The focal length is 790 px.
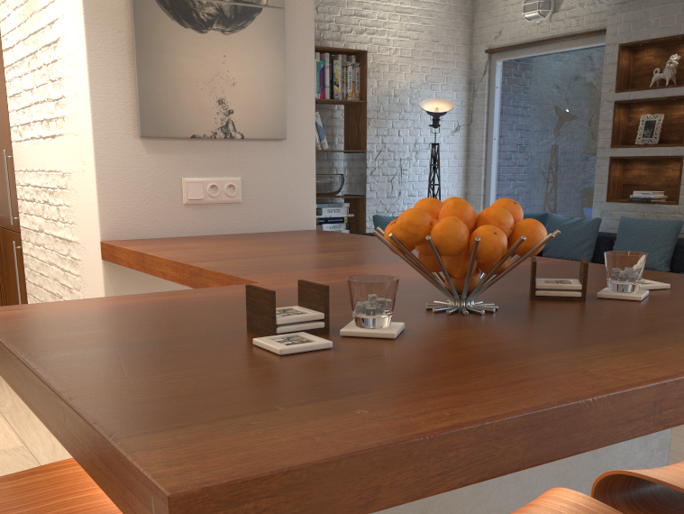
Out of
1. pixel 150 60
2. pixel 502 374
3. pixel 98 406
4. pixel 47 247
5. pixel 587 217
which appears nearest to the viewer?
pixel 98 406

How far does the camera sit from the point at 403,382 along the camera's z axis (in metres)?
1.04

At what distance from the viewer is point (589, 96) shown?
24.0 ft

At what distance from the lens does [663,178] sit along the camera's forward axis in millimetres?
6586

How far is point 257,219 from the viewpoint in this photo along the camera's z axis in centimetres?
349

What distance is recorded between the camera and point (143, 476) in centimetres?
72

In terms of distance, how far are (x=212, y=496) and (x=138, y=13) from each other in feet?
9.02

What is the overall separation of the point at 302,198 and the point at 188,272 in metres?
1.30

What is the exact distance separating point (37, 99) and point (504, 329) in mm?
3007

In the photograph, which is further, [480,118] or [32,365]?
[480,118]

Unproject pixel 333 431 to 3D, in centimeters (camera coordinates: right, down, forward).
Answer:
(-1, 19, 84)

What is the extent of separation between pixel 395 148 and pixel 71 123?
500 cm

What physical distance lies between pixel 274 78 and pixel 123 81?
65 cm

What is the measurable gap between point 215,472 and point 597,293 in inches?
47.9

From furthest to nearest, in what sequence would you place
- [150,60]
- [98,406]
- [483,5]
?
[483,5] → [150,60] → [98,406]

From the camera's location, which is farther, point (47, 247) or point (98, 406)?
point (47, 247)

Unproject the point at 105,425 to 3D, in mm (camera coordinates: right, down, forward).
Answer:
(-266, 188, 864)

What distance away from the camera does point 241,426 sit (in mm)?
862

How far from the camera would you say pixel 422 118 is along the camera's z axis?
26.7 feet

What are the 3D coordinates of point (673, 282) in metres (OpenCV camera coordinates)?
(0.82, 0.07, 1.96)

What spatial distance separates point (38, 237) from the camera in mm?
4014

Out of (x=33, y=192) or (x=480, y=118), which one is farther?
(x=480, y=118)

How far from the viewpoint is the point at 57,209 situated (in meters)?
3.63
